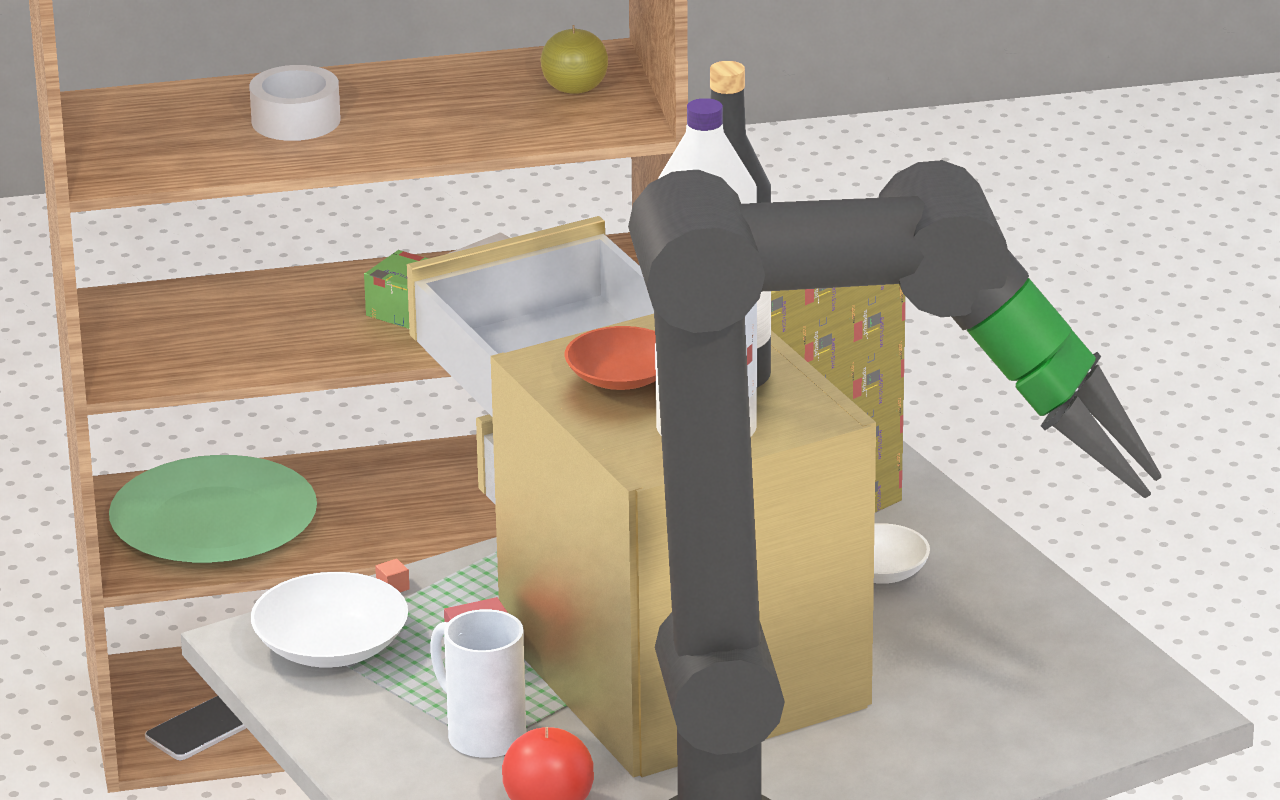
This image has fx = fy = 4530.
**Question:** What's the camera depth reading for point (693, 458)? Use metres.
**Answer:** Looks like 3.68m.

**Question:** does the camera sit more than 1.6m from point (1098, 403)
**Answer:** yes

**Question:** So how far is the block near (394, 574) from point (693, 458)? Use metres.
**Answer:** I'd say 0.68m.

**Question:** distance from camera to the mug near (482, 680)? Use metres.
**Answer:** Somewhere near 4.01m.

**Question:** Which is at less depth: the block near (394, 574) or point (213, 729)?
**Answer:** The block near (394, 574) is the nearer one.

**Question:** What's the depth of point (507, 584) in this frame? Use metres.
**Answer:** It's 4.18m away.

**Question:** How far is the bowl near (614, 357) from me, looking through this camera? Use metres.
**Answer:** The camera is 4.07m from the bowl near (614, 357).

